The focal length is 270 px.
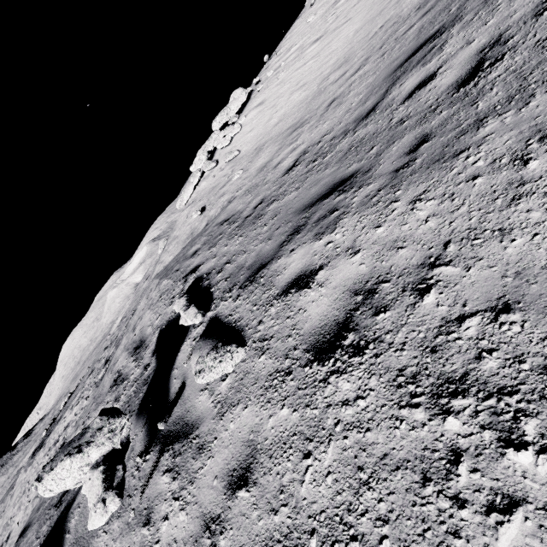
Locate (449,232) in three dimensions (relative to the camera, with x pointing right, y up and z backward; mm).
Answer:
(1481, 348, -2295)

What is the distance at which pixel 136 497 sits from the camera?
305cm

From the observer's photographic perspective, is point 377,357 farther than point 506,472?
Yes

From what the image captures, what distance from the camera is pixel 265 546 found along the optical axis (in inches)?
71.7

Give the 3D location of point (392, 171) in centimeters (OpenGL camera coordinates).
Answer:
(153, 131, -350)

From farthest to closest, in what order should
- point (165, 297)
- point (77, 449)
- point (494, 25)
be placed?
point (165, 297) → point (494, 25) → point (77, 449)

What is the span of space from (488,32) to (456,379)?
17.1ft

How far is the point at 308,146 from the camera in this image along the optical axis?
285 inches

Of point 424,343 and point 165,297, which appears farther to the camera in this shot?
point 165,297

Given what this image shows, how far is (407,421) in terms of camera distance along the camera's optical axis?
1699 millimetres

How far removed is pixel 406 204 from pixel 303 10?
27.9m

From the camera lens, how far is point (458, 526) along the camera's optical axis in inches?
50.9

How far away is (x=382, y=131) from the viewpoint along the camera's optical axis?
15.5ft

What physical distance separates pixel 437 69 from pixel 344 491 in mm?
5945

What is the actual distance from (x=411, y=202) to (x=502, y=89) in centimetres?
172

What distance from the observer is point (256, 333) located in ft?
11.1

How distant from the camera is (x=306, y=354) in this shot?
2.61 meters

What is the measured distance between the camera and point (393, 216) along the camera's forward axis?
2.89 meters

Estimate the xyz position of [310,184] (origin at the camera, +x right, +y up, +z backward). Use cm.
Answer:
(75, 181, -554)

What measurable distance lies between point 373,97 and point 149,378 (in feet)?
24.5

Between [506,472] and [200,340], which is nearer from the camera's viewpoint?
[506,472]

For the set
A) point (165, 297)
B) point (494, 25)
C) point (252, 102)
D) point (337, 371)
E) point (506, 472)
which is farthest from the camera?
point (252, 102)

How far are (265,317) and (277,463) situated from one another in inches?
64.2
